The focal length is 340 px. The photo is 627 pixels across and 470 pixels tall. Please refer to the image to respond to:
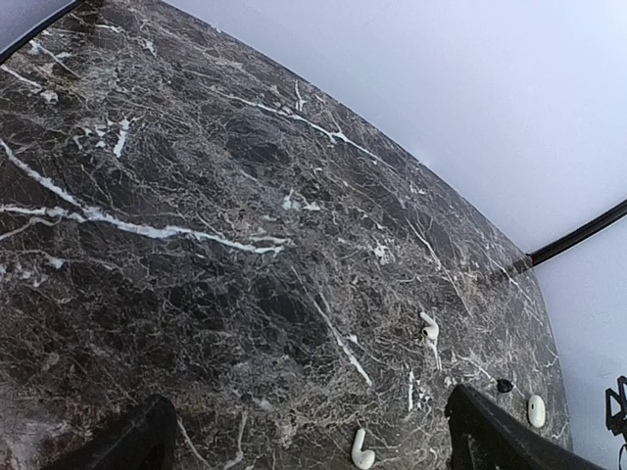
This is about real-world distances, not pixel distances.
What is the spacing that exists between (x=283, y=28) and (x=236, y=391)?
438mm

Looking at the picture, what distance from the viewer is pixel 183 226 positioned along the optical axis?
21.8 cm

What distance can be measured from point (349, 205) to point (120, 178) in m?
0.23

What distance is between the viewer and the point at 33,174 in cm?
16.1

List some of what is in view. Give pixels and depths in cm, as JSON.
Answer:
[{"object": "black earbud", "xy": [503, 387], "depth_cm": 37.7}, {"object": "white case", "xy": [535, 410], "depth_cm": 39.9}]

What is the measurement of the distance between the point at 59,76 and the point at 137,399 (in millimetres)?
246

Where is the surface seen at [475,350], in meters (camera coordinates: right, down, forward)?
(0.221, 0.147, 0.382)

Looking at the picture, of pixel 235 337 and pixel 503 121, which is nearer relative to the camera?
pixel 235 337

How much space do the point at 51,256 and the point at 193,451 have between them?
134 mm

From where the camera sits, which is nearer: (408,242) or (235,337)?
(235,337)

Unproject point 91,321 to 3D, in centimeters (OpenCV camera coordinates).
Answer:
(-11.5, 4.6, 15.2)

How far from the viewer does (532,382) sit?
0.47m

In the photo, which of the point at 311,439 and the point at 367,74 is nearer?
the point at 311,439

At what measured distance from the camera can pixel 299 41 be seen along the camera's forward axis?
0.42m

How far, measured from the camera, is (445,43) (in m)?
0.41

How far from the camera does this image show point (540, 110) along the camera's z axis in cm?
47.5

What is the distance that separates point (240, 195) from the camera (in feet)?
0.86

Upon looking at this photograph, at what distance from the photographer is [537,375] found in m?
0.50
